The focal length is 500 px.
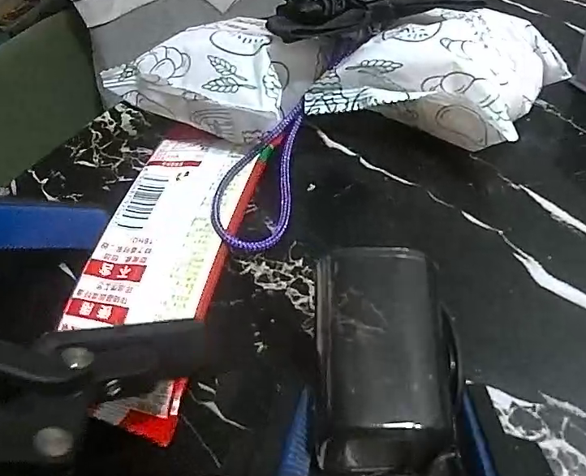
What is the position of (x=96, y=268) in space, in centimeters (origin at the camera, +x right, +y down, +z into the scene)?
(-7.6, 1.1, 18.1)

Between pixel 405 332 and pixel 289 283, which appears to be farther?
pixel 289 283

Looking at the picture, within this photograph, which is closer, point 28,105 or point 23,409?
point 23,409

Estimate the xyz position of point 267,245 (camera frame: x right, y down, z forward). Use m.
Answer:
(-0.009, 0.003, 0.175)

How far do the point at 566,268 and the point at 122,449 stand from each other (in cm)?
15.2

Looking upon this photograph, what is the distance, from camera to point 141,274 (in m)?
0.174

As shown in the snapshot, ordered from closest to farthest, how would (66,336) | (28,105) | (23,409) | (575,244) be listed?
1. (23,409)
2. (66,336)
3. (575,244)
4. (28,105)

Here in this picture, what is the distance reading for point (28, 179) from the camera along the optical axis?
0.773 feet

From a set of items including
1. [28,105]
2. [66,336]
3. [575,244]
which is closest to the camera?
[66,336]

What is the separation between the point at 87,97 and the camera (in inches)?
33.67

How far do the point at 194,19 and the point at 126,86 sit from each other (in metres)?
0.641

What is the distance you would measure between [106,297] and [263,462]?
0.340ft

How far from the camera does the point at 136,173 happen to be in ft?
0.711

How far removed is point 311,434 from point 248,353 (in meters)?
0.045

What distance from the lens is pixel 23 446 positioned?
0.086 metres

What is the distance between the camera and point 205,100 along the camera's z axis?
20.7 centimetres

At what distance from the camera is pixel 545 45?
0.605ft

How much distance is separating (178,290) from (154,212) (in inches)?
1.66

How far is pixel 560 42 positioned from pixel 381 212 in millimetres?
162

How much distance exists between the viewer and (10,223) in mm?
182

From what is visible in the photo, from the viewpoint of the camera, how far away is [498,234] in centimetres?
15.9

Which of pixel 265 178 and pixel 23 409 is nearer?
pixel 23 409

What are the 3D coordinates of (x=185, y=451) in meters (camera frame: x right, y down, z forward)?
(-0.033, 0.060, 0.133)
